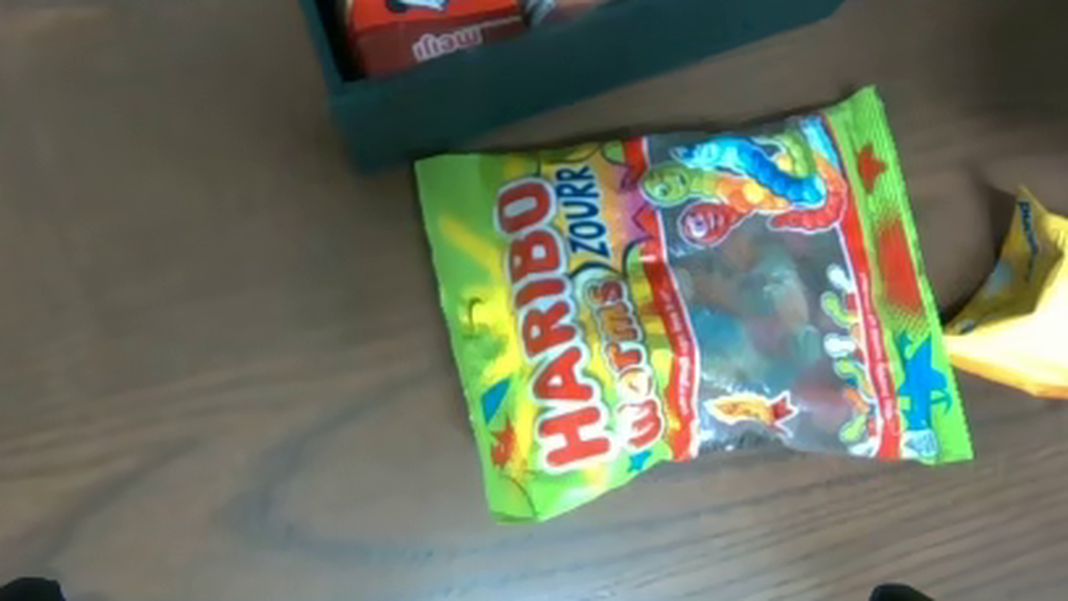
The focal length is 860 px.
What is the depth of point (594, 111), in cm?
34.3
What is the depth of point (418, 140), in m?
0.323
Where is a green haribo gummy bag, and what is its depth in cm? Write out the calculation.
Position in the image: (699, 300)
Opposite edges: (453, 346), (925, 273)
Apparent size = √((925 - 453)² + (346 - 273)²) = 478 px
True size ≈ 17.6 cm
Depth = focal length · true size / apparent size = 860 · 17.6 / 478 = 31.7 cm
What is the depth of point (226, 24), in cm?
35.0
